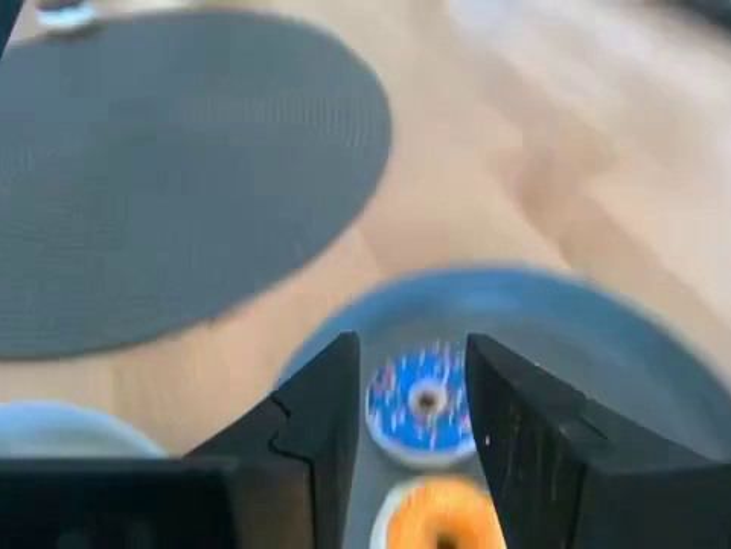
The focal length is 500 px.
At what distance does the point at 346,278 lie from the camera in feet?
0.861

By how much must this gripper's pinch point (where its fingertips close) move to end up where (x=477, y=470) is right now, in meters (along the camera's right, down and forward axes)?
(0.030, 0.056, 0.079)

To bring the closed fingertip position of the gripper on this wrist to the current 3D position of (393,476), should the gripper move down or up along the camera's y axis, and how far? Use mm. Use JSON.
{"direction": "down", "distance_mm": 61}

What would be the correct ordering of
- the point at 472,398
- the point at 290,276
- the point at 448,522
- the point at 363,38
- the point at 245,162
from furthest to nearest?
the point at 363,38 > the point at 245,162 > the point at 290,276 > the point at 448,522 > the point at 472,398

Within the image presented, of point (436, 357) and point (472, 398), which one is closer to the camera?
point (472, 398)

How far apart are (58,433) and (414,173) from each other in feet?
0.759

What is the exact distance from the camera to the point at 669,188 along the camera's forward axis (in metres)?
0.300

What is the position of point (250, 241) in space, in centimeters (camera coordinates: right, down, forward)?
(-6.4, -1.8, 27.9)

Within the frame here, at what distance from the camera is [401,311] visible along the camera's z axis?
23.4 centimetres

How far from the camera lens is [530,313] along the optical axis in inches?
9.30

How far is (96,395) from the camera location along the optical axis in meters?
0.224

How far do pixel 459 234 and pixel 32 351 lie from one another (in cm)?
22.5

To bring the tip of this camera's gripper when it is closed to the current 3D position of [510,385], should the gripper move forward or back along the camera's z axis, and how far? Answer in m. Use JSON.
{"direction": "back", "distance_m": 0.034}

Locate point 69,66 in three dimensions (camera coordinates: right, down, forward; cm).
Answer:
(-24.8, -17.4, 41.6)

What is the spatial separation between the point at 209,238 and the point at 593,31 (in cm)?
38.1

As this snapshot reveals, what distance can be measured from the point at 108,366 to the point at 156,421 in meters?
0.040

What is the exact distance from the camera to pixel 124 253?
0.908 feet

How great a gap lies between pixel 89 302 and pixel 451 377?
18.7 centimetres

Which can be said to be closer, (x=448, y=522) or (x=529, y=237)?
(x=448, y=522)

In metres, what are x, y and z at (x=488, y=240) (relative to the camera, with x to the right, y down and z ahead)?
(0.069, -0.019, 0.276)

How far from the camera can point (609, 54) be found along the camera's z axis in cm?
40.7

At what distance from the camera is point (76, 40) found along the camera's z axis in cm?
44.6

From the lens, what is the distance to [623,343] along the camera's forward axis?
0.729 feet

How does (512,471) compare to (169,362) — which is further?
(169,362)

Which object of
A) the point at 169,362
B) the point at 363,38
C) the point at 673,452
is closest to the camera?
the point at 673,452

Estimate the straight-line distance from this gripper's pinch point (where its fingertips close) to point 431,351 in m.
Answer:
0.104

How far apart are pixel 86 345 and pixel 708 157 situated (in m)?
0.384
